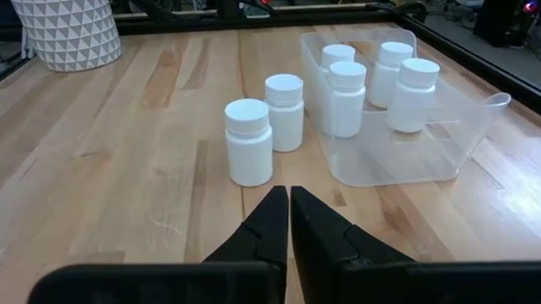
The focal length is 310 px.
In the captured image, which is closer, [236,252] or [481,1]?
[236,252]

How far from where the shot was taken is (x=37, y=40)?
1.535 ft

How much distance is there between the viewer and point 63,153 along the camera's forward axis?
1.058 ft

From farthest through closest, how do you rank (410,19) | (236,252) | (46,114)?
(410,19)
(46,114)
(236,252)

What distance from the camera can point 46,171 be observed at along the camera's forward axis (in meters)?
0.30

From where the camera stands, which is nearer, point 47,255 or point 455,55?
point 47,255

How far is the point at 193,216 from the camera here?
0.829 ft

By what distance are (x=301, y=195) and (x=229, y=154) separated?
0.18m

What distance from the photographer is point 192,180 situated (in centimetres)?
28.7

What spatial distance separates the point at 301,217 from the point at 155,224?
194mm

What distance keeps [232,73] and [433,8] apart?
179.06 inches

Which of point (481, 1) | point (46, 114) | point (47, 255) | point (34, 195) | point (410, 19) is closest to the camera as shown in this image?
point (47, 255)

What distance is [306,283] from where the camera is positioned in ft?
0.27

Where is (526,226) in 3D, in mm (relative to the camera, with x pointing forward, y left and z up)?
(239, -197, -58)

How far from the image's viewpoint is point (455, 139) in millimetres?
245

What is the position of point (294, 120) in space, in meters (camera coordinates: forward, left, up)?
(0.299, -0.023, 0.030)

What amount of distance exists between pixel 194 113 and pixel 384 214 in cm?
25.3

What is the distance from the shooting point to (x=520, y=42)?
3.09 m

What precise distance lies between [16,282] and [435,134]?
1.044ft

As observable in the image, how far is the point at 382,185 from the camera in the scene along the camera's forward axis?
27.9cm

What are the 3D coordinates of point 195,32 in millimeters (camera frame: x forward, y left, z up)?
(681, 165, 265)

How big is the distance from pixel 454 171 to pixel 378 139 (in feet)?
0.29

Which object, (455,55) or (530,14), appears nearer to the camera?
(455,55)
